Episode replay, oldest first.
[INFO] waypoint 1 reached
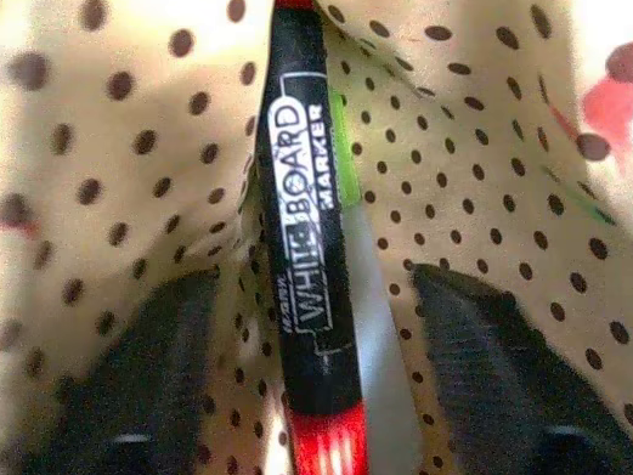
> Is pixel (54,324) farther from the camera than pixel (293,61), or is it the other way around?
pixel (293,61)
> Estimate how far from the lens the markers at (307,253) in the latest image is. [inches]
4.4
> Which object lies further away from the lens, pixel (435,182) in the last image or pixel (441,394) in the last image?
pixel (435,182) in the last image
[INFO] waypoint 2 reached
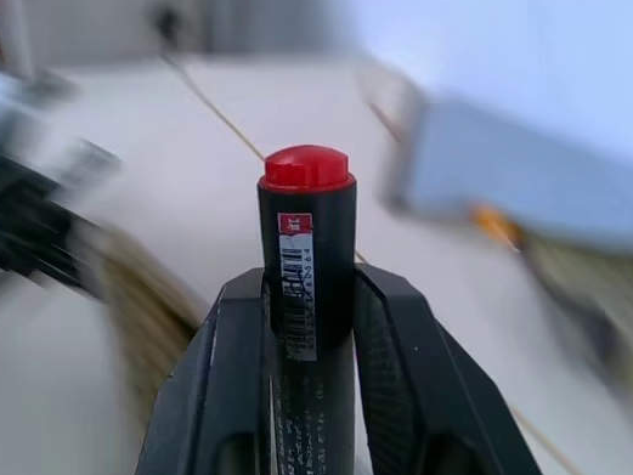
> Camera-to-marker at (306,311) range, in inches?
3.5
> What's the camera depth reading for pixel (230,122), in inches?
22.5
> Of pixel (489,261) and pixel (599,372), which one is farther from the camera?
pixel (489,261)
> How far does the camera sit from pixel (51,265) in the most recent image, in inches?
9.4
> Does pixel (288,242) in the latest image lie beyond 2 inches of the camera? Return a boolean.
true
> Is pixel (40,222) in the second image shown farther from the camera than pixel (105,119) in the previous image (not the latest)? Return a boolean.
true
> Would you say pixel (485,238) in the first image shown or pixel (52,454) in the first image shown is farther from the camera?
pixel (485,238) in the first image shown
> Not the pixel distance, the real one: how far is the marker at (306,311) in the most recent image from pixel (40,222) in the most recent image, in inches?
7.9
